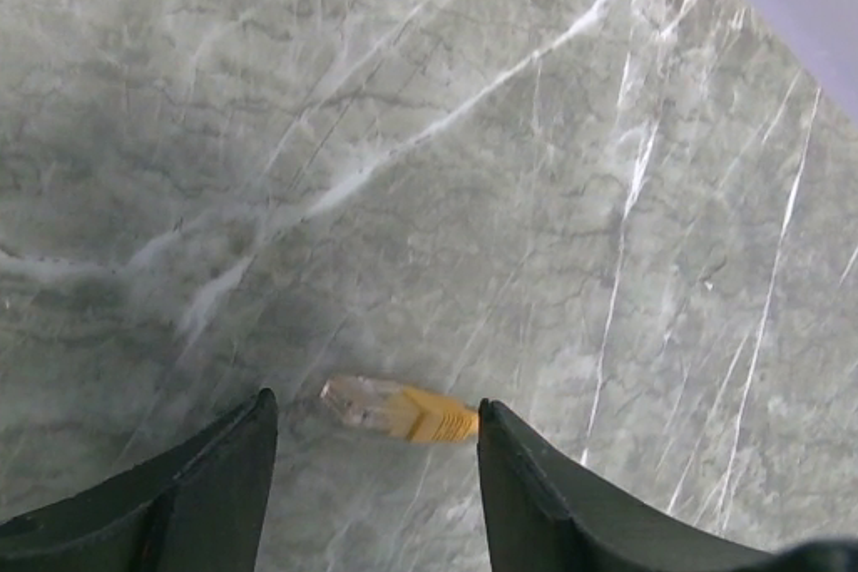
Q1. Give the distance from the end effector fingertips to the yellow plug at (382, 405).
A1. Approx. 0.4 cm.

